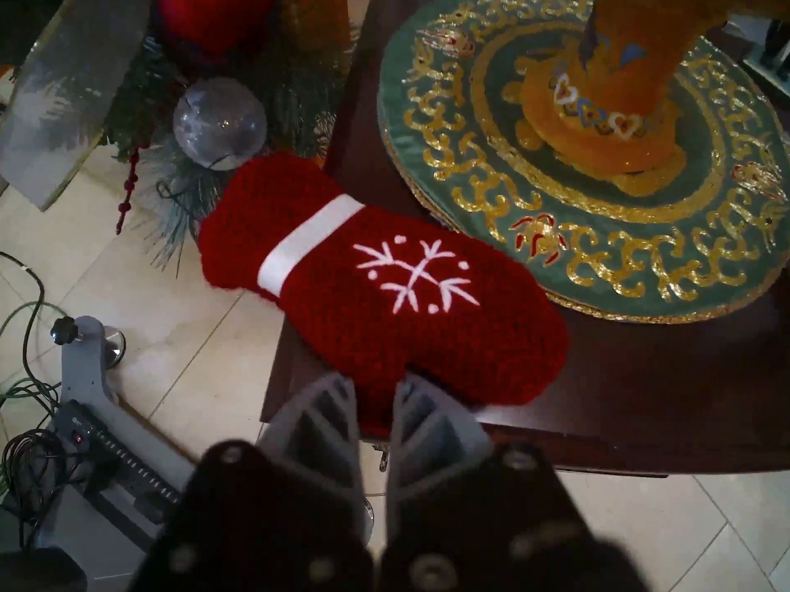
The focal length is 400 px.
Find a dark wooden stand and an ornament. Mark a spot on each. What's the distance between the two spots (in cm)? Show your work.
Dark wooden stand: pixel (710, 396), depth ≈ 15.0 cm
Ornament: pixel (221, 122), depth ≈ 31.8 cm
Offset across the image ≈ 31.8 cm
Depth offset = 31.8 - 15.0 = 16.8 cm
Total distance = √(offset across the image² + depth offset²) = √(31.8² + 16.8²) = 36.0 cm
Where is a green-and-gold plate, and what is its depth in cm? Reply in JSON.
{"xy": [622, 248], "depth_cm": 17.6}
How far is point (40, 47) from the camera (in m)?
0.17
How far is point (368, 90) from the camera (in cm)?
22.9
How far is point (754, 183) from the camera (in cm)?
18.7
